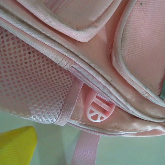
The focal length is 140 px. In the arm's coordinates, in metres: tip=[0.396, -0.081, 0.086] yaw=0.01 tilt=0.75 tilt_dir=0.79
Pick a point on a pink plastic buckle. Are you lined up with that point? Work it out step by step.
Pink plastic buckle: at (98, 109)
Going straight down, the gripper lands at: (80, 121)
Gap right in the image: about 0.018 m
Gap up in the image: about 0.011 m
Image right, in the arm's axes = (cos(yaw), sin(yaw)) = (cos(0.01), sin(0.01)) = (1.000, 0.010)
Image up, in the arm's axes = (-sin(yaw), cos(yaw)) = (-0.010, 1.000)
Move = gap right * image right + gap up * image up = 0.018 * (1.000, 0.010) + 0.011 * (-0.010, 1.000) = (0.018, 0.011) m
Goal = tip + move = (0.396, -0.081) + (0.018, 0.011) = (0.414, -0.070) m
Length of the move = sqrt(0.018^2 + 0.011^2) = 0.021 m
Lined up (within 0.02 m)? 0.021 >= 0.02, so no
